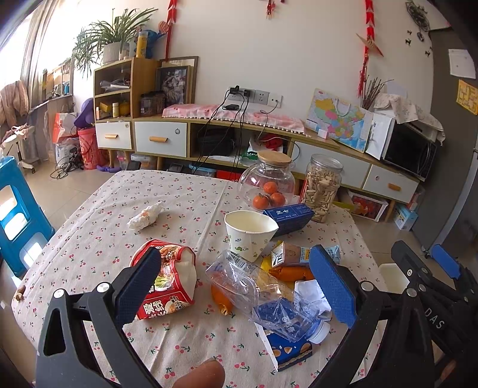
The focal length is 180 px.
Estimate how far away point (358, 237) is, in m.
0.405
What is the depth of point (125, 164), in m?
1.154
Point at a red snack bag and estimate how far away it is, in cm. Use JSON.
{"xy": [171, 292], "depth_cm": 20.2}
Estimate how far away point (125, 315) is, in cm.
5.7
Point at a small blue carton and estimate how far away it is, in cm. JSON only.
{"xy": [291, 218], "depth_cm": 34.8}
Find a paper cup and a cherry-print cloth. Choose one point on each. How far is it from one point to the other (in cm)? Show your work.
Paper cup: pixel (239, 223), depth ~ 30.2 cm
Cherry-print cloth: pixel (93, 245), depth ~ 28.0 cm
Offset across the image ~ 29.7 cm
Depth offset = 30.2 - 28.0 = 2.2 cm
Total distance = sqrt(offset across the image**2 + depth offset**2) = sqrt(29.7**2 + 2.2**2) = 29.8 cm
